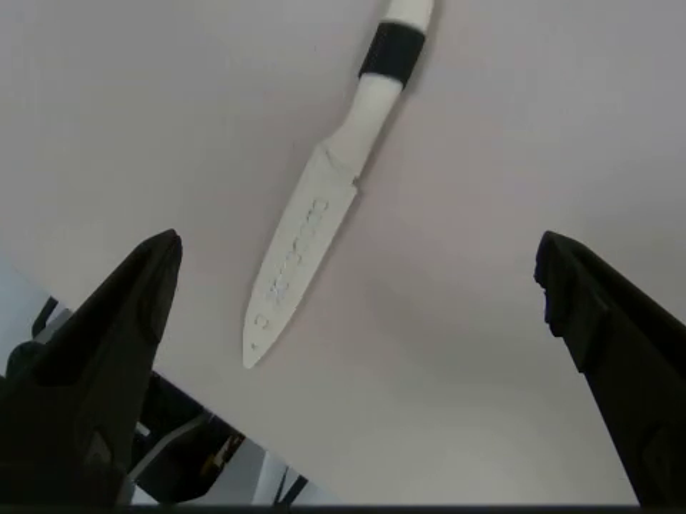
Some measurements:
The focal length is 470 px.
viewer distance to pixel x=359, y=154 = 8.3 inches
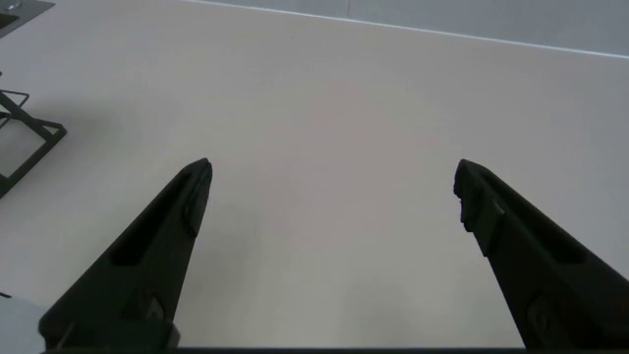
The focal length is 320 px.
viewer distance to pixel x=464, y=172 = 4.6 inches
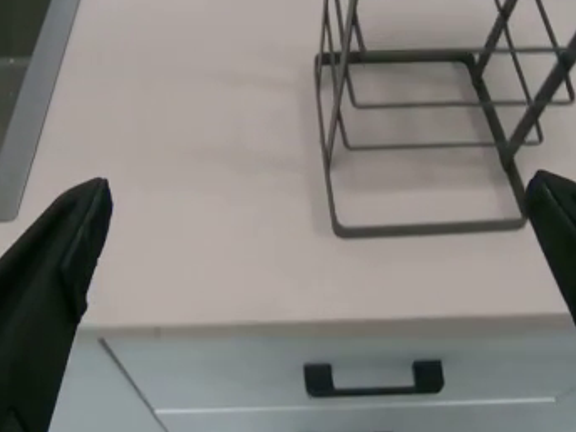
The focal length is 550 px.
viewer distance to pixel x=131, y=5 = 17.8 inches
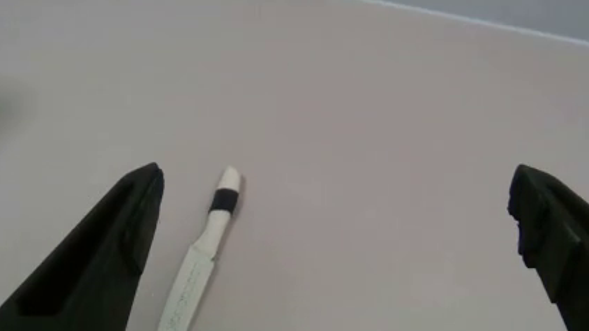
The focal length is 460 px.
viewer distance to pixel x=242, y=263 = 15.4 inches
